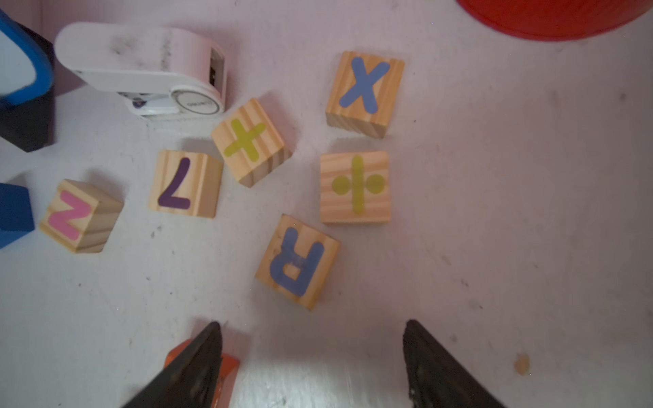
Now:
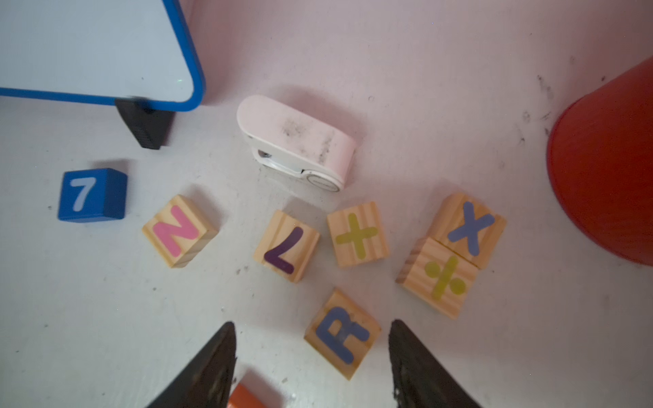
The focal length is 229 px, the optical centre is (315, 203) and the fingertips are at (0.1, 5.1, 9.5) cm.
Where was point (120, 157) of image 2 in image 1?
[17, 173]
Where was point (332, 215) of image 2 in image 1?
[214, 130]
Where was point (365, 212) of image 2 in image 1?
[248, 112]
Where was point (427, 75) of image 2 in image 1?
out of view
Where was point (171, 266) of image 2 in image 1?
[76, 251]
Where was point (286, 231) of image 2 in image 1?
[173, 167]
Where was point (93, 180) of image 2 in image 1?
out of view
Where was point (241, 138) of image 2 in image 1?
[119, 101]
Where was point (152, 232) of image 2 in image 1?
[48, 225]
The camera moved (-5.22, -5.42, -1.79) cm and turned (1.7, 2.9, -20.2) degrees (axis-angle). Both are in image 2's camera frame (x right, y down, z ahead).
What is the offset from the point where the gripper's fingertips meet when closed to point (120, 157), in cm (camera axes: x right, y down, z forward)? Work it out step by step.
Same point in image 1: (17, 173)
Lens distortion: small
Without the rotation = (17, 173) rotated by (-1.7, -2.9, 20.2) degrees = (17, 69)
Shift in x = 17 - 120 = -103 px
Pixels from centre = 17 - 315 = -298 px
Depth = (focal length * move right - pixels from centre * move ahead) / shift = (229 * (-5.22) - (-298) * (-1.79)) / (-103) = (-1195.38 - 533.42) / (-103) = -1728.8 / (-103) = 16.8 cm
Right of the camera: about -14.3 cm
Down from the camera: about -3.2 cm
Offset = (right, down, depth) - fingertips = (-14.3, -3.2, 16.8) - (0.1, 5.1, 9.5) = (-14.4, -8.3, 7.3) cm
Between the fingers? no
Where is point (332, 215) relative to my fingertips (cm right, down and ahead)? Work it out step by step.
Same point in image 1: (214, 130)
Lens distortion: small
Without the rotation = (214, 130) rotated by (-1.7, -2.9, 20.2) degrees = (232, 103)
Shift in y = 103 - 215 = -112 px
Pixels from centre = 103 - 203 = -100 px
Depth = (focal length * move down - pixels from centre * move ahead) / shift = (229 * (-5.42) - (-100) * (-1.79)) / (-112) = (-1241.18 - 179) / (-112) = -1420.18 / (-112) = 12.7 cm
Right of the camera = (x - centre x) * depth / focal length = (332 - 315) * 12.7 / 229 = 0.9 cm
Down from the camera = (y - centre y) * depth / focal length = (215 - 203) * 12.7 / 229 = 0.7 cm
Offset = (right, down, depth) - fingertips = (0.9, 0.7, 12.7) - (0.1, 5.1, 9.5) = (0.8, -4.4, 3.2) cm
Between the fingers? no
